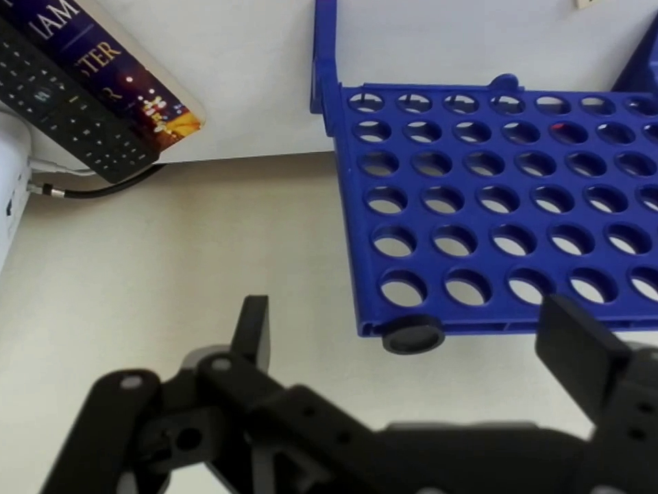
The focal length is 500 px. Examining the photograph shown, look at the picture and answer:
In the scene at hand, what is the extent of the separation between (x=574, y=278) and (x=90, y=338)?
363mm

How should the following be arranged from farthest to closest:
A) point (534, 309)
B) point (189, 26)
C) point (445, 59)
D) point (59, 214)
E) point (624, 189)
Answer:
1. point (59, 214)
2. point (445, 59)
3. point (189, 26)
4. point (624, 189)
5. point (534, 309)

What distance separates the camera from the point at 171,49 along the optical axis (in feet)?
1.25

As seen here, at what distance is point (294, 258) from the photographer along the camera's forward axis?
456 mm

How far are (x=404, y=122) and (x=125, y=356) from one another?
283 millimetres

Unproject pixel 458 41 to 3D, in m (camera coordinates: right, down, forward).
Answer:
(0.101, -0.161, 0.398)

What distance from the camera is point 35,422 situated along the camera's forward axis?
14.73 inches

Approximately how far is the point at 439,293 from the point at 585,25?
280 mm

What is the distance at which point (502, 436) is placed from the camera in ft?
0.31

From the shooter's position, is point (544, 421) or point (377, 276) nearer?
point (377, 276)

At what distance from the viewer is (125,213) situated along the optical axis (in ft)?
1.59

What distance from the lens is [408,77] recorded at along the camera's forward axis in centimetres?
42.3

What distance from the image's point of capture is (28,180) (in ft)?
1.50

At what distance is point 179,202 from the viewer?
49.2cm

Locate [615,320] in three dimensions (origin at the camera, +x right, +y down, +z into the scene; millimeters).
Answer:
(142, 36, 253)

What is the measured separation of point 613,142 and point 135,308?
38.5cm

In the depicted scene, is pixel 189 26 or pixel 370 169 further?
pixel 189 26

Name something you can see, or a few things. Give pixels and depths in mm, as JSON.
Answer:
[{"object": "blue plastic gameboard", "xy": [532, 218], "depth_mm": 289}, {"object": "round black chip", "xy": [414, 336], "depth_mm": 236}]
